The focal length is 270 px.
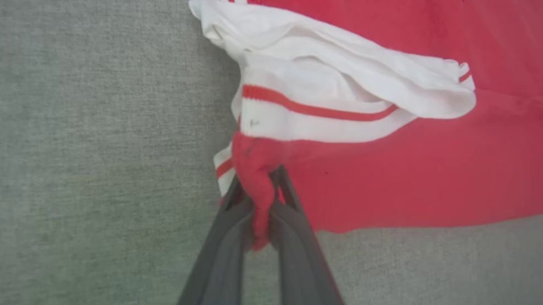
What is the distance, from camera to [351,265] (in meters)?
0.148

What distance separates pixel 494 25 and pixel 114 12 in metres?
0.280

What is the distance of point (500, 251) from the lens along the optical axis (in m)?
0.189

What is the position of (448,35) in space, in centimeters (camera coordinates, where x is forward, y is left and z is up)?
(19.2, -12.8, 8.5)

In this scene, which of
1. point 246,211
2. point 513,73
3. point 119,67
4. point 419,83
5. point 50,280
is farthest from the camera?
point 513,73

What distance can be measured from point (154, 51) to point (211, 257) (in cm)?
10.8

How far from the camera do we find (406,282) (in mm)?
160

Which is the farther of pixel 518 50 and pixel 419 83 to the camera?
pixel 518 50

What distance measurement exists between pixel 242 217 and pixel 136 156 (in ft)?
0.226

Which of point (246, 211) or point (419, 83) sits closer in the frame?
point (246, 211)

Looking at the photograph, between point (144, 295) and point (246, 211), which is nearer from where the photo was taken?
point (246, 211)

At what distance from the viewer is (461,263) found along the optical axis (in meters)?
0.175

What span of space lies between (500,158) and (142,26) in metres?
0.246

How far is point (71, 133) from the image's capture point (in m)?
0.114

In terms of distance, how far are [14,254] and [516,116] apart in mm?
307

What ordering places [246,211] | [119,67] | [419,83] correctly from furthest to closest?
[419,83]
[119,67]
[246,211]

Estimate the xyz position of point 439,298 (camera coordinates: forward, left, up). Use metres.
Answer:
(0.167, -0.104, -0.091)

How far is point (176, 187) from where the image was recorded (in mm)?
124

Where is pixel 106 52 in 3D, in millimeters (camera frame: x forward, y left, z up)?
(125, 77, 46)

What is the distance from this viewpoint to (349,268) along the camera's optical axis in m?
0.148

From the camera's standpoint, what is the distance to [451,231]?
175 millimetres

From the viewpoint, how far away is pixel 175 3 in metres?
0.139

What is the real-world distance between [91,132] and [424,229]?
188 mm
